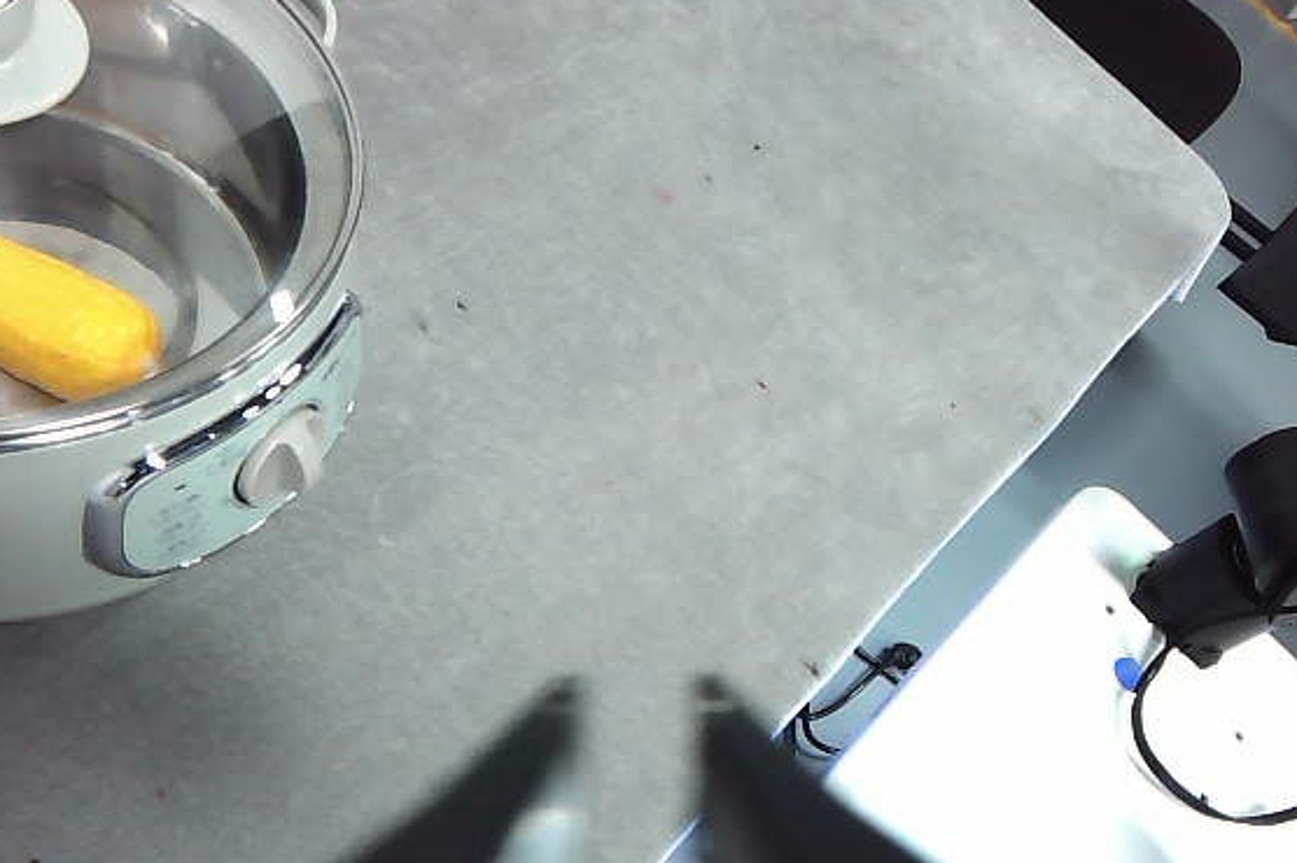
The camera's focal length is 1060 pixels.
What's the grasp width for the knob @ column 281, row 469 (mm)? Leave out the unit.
35
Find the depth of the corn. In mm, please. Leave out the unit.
348
